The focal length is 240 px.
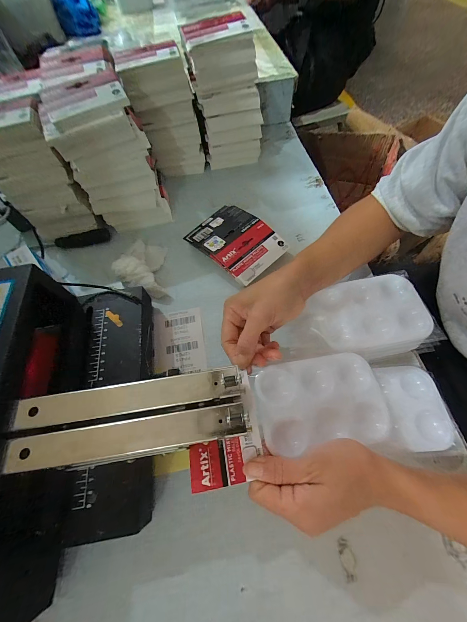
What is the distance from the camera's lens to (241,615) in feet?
0.707

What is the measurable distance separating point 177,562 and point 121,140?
0.492 metres

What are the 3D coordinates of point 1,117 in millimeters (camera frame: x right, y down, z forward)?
(-301, -251, 320)

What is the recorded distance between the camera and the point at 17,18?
0.618m

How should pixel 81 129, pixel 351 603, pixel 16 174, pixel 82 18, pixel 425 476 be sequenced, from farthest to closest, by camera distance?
pixel 82 18 > pixel 16 174 > pixel 81 129 > pixel 351 603 > pixel 425 476

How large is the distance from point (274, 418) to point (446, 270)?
9.88 inches

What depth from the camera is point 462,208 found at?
8.96 inches

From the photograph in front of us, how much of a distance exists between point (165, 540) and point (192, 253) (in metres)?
0.367

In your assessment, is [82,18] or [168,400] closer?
[168,400]

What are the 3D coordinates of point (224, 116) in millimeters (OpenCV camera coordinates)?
(-15, -346, 433)

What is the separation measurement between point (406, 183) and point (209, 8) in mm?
1107

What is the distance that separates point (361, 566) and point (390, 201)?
383 mm

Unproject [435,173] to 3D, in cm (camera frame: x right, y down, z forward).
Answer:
(19.9, -13.5, 23.8)

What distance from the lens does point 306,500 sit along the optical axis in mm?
177

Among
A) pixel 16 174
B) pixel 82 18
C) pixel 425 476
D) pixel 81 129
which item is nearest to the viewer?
pixel 425 476

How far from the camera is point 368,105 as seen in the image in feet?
5.628

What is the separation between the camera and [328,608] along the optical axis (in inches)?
8.46

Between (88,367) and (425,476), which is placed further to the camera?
(88,367)

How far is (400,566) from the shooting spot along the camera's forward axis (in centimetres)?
22.2

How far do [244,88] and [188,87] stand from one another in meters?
0.096

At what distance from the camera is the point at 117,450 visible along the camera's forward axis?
0.191 m

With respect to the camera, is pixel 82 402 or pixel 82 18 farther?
pixel 82 18

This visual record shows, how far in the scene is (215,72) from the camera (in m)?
0.389
